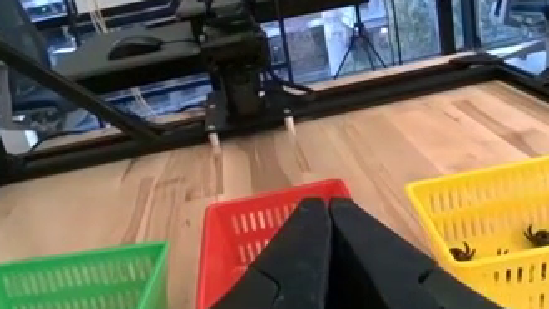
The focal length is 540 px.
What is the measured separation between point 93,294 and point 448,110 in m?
0.490

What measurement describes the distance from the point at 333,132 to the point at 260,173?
134 mm

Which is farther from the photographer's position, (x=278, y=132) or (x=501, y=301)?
(x=278, y=132)

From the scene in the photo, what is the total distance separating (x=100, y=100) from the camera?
743 millimetres

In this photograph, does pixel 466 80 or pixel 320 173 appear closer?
pixel 320 173

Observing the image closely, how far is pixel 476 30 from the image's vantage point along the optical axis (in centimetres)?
349.4

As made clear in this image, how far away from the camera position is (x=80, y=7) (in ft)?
10.392

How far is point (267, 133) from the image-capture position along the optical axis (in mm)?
749

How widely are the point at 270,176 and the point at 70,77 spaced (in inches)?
27.27

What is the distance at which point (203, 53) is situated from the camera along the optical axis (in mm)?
713

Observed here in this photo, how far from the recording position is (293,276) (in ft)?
0.236

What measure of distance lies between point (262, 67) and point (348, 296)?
0.674m

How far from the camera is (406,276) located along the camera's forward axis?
0.071m

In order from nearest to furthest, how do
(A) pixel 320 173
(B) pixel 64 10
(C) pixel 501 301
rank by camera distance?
1. (C) pixel 501 301
2. (A) pixel 320 173
3. (B) pixel 64 10

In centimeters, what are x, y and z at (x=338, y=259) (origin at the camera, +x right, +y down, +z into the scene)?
(1.0, 1.6, 8.5)

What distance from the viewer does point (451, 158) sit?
567 millimetres

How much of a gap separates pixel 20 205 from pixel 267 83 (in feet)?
1.207

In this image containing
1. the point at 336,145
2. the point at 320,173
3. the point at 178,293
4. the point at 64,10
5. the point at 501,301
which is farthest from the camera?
the point at 64,10

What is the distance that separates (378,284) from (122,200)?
1.948 ft

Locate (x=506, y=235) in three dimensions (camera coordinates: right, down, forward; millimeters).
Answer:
(176, 61, 410)

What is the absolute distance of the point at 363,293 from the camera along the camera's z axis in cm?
7.6

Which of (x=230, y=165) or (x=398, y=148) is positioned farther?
(x=230, y=165)

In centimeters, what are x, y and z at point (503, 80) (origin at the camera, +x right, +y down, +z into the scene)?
(32.9, -10.7, 76.4)
